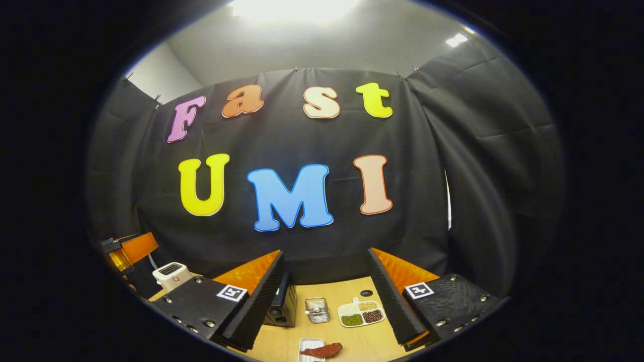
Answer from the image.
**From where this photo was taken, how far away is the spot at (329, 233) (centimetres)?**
It's about 69.5 centimetres away.

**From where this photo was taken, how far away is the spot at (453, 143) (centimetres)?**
It's about 61.4 centimetres away.

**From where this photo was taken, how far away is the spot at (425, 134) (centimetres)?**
It's about 76.3 centimetres away.

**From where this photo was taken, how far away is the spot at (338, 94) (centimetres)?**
It's about 78.1 centimetres away.

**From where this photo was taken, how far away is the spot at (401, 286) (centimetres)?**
It's about 7.3 centimetres away.

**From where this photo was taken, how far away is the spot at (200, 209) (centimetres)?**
It's about 58.4 centimetres away.

